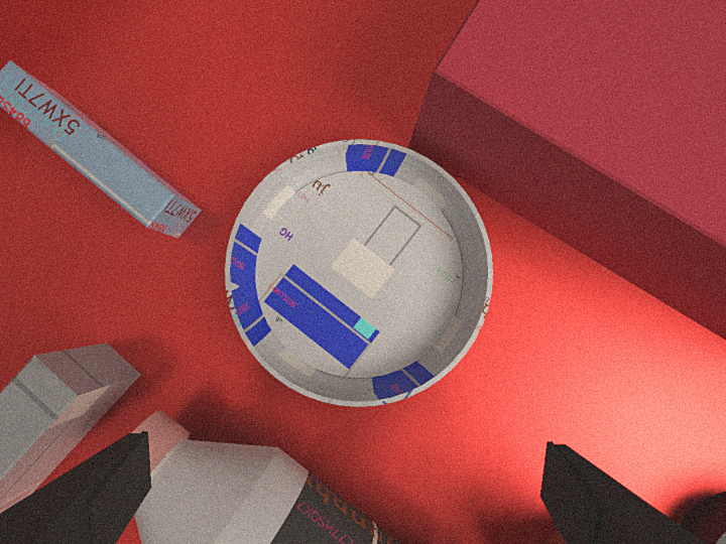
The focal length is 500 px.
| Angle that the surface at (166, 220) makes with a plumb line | 0° |
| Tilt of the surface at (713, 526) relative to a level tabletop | 90° |
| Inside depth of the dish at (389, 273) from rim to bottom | 0.6 inches |
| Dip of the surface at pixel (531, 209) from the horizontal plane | 90° |
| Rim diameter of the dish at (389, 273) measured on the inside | 3.7 inches |
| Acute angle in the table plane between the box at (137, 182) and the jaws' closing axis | 37° |
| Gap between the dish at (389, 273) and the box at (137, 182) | 0.8 inches |
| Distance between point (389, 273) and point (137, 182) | 3.9 inches |
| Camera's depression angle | 87° |
